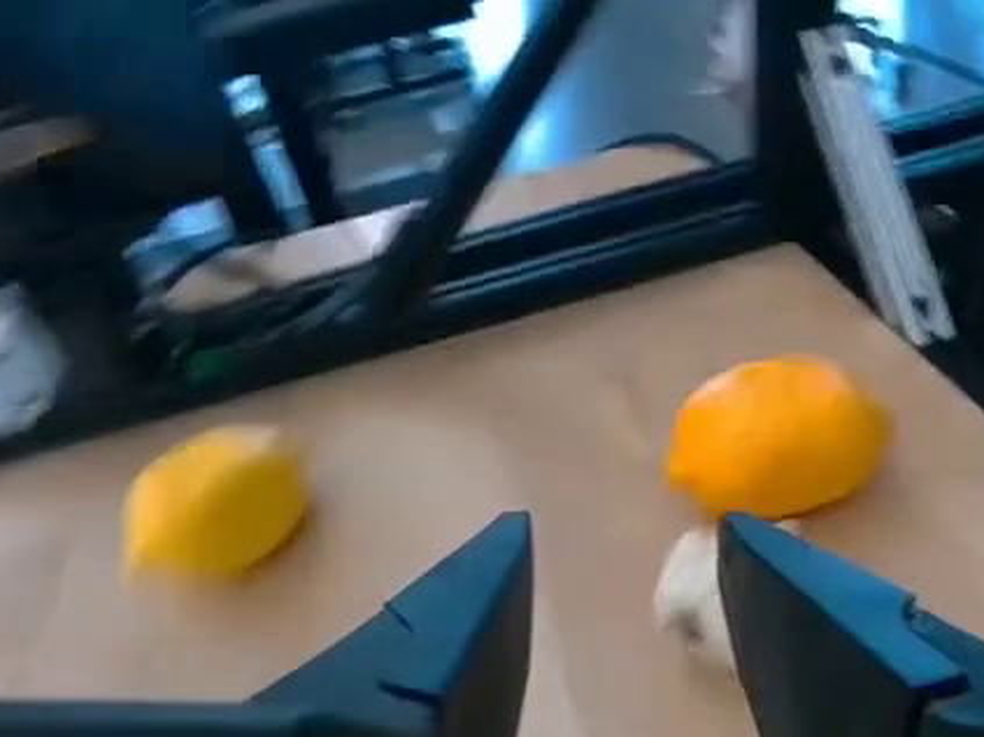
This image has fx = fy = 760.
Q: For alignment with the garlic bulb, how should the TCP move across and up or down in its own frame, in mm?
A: 26 millimetres right and 62 millimetres down in the end effector's frame.
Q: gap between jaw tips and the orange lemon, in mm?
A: roughly 149 millimetres
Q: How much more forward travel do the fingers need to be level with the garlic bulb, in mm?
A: About 90 millimetres.
